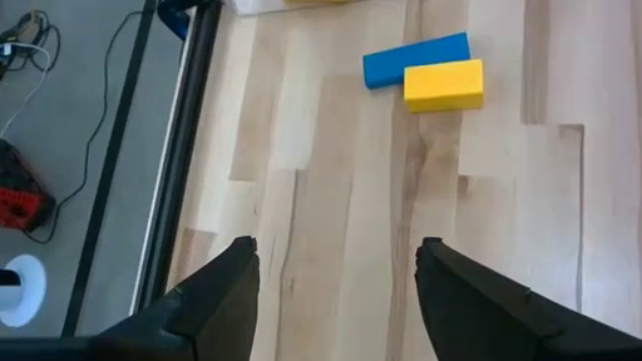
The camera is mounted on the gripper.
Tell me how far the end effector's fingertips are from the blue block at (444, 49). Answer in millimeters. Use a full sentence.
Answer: From the fingertips, the distance to the blue block at (444, 49) comes to 293 mm.
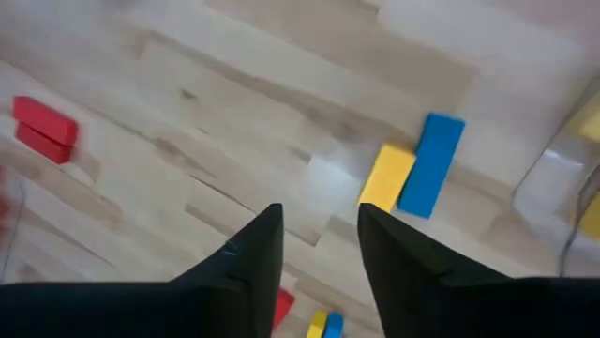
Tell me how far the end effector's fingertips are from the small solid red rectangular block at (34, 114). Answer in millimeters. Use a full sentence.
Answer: From the fingertips, the distance to the small solid red rectangular block at (34, 114) comes to 445 mm.
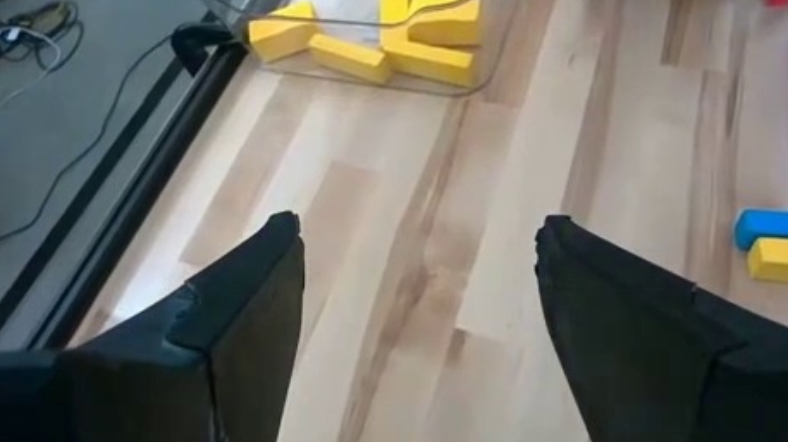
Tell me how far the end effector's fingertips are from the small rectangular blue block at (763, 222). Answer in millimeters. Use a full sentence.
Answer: From the fingertips, the distance to the small rectangular blue block at (763, 222) comes to 287 mm.
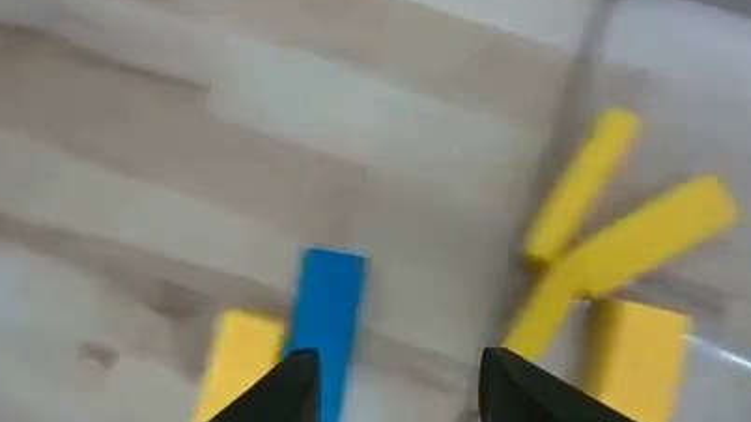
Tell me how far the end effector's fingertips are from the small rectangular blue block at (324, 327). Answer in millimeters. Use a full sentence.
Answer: From the fingertips, the distance to the small rectangular blue block at (324, 327) comes to 184 mm.
